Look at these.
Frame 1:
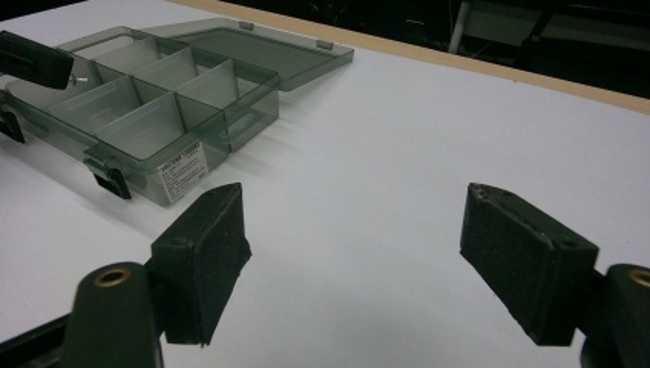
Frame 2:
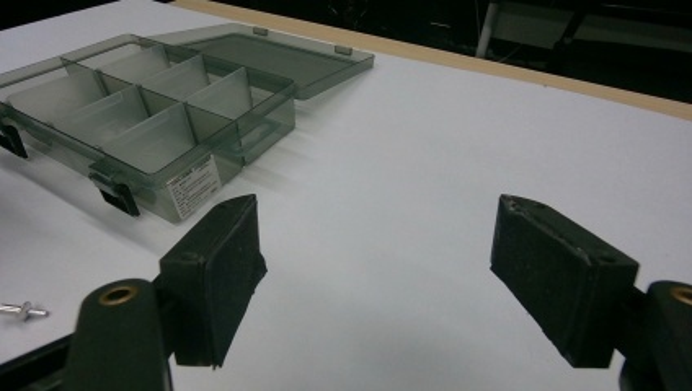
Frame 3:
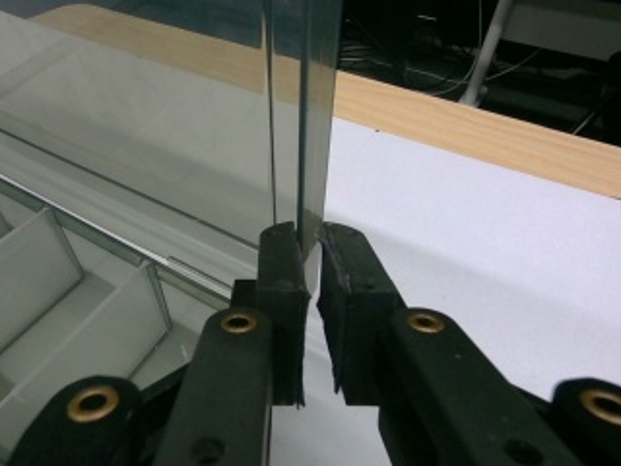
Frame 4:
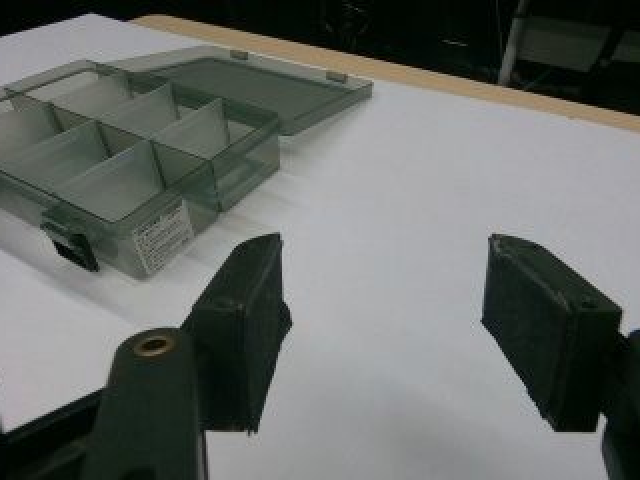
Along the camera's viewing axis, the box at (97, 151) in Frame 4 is 289 millimeters out.
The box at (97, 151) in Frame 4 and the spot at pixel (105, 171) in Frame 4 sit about 55 millimeters from each other.
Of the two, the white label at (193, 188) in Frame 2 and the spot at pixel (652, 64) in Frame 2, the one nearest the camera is the white label at (193, 188) in Frame 2.
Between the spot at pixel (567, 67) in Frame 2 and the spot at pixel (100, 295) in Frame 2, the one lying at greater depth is the spot at pixel (567, 67) in Frame 2.
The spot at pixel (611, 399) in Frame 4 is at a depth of 66 millimeters.
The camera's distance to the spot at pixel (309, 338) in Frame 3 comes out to 162 millimeters.
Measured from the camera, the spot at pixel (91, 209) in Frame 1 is 212 millimeters away.
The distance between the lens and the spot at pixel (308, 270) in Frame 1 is 185 millimeters.
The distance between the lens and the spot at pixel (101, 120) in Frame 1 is 249 millimeters.
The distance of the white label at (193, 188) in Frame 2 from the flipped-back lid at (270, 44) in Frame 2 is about 263 millimeters.
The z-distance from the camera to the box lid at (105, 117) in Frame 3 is 114 millimeters.
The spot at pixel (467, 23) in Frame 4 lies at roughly 1642 millimeters from the camera.
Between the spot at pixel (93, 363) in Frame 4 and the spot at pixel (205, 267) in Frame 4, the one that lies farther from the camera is the spot at pixel (205, 267) in Frame 4.
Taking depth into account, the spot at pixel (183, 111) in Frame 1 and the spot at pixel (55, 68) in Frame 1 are 86 millimeters apart.
